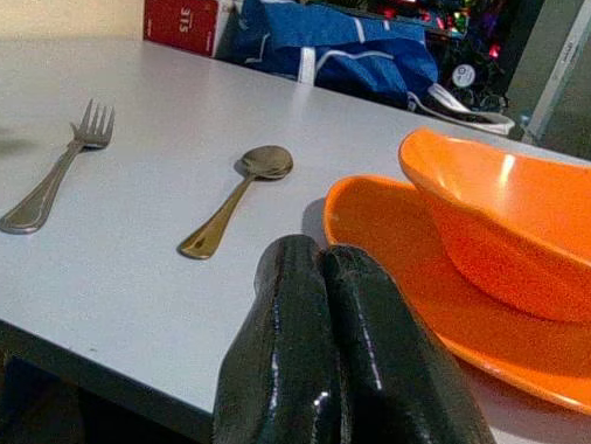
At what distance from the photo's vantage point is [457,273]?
27.9 cm

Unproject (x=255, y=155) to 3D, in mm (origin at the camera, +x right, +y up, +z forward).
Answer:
(-33, 53, 385)

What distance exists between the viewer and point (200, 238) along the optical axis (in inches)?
10.43

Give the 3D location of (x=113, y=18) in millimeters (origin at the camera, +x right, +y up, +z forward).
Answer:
(-322, 360, 831)

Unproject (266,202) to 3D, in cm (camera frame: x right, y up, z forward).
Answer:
(-2.0, 1.3, 33.0)

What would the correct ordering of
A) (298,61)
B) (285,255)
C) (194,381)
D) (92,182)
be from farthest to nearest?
(298,61)
(92,182)
(194,381)
(285,255)

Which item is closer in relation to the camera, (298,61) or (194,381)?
(194,381)

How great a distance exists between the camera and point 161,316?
20.2cm

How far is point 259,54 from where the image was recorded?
34.25 inches

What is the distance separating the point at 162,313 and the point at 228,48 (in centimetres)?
80.8

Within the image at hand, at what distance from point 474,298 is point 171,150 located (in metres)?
0.255

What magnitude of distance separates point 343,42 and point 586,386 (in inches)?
28.18

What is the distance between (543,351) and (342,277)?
19.4cm

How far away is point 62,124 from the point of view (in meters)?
0.384

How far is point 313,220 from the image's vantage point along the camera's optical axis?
0.321 metres

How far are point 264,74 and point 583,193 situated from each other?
59.4 cm

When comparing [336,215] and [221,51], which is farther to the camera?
[221,51]

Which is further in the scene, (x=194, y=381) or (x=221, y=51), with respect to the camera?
(x=221, y=51)

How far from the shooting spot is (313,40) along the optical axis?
81.0 cm

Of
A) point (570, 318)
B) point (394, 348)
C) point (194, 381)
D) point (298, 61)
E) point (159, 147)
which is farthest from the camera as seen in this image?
point (298, 61)

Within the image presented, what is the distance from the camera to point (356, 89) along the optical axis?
84.2 cm

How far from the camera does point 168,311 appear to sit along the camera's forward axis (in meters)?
0.206
